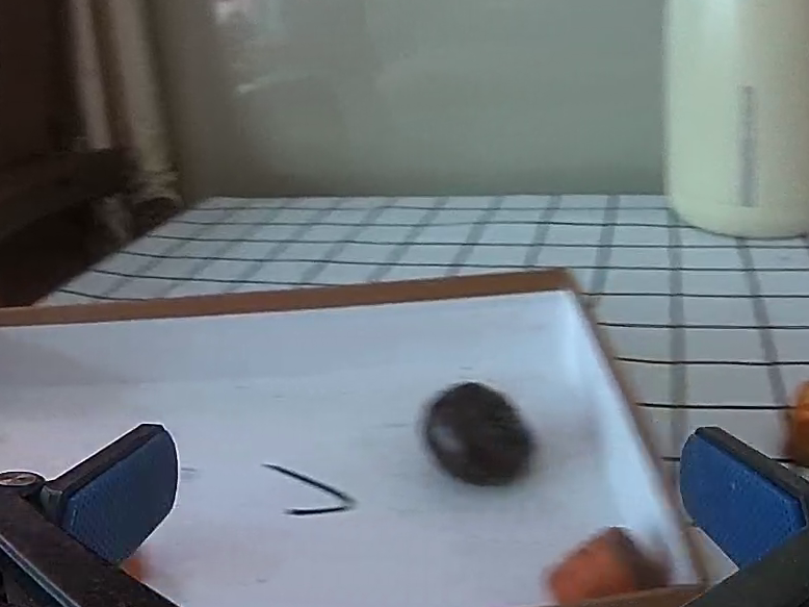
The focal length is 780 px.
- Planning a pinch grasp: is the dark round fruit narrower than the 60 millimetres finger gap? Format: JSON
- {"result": true}
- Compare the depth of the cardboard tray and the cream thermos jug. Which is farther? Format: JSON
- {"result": "cream thermos jug"}
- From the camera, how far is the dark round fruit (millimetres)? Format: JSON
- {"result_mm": 273}
